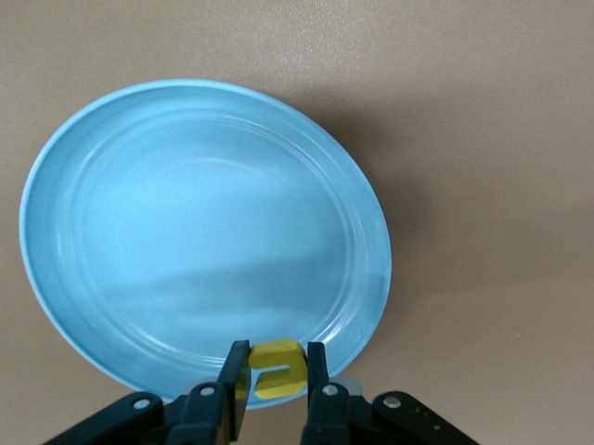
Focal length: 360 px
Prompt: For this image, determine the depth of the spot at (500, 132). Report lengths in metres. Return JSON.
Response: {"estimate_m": 0.187}

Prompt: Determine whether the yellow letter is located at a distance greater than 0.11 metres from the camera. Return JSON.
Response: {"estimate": true}

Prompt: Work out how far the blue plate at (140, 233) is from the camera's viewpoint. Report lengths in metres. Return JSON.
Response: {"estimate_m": 0.207}

